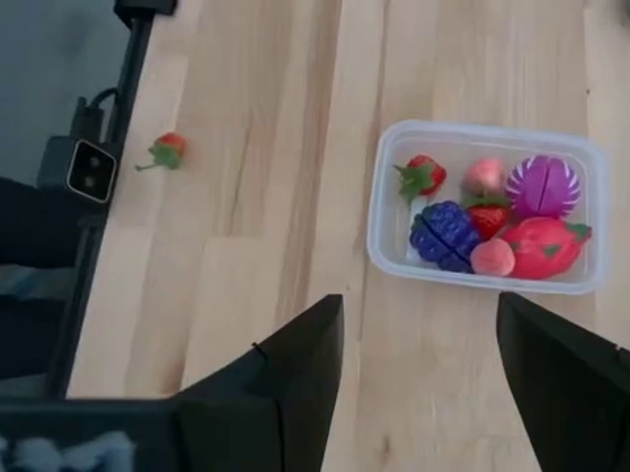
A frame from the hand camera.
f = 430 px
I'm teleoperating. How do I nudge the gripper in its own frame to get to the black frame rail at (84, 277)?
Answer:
Left: 26.2cm; down: 10.1cm; forward: 22.8cm.
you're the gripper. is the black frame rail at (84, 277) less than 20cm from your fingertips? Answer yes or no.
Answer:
No.
